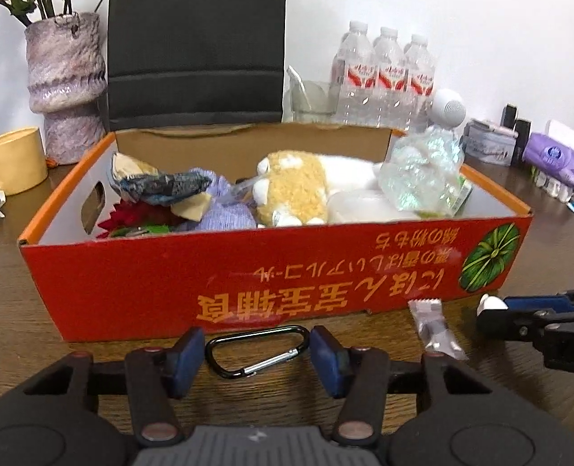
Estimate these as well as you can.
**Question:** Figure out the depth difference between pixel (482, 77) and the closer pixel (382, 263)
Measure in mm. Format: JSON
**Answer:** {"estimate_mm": 427}

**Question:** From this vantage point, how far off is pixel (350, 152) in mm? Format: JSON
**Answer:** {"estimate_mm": 393}

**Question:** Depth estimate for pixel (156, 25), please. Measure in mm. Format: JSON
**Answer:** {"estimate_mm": 378}

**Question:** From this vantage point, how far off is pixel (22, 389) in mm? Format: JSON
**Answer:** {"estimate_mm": 58}

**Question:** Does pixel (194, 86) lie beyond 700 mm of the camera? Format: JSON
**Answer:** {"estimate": false}

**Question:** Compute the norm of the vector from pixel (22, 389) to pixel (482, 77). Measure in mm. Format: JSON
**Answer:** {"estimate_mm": 852}

